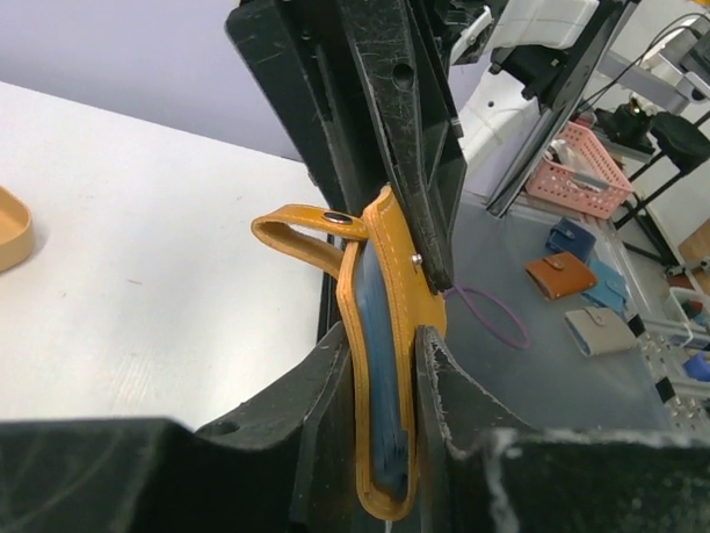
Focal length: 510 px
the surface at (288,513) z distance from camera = 0.058 metres
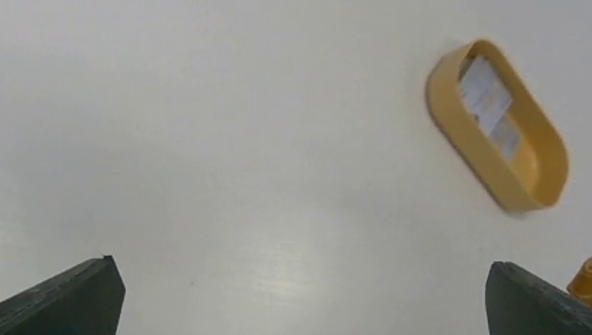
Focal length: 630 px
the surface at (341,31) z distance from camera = 0.571 metres
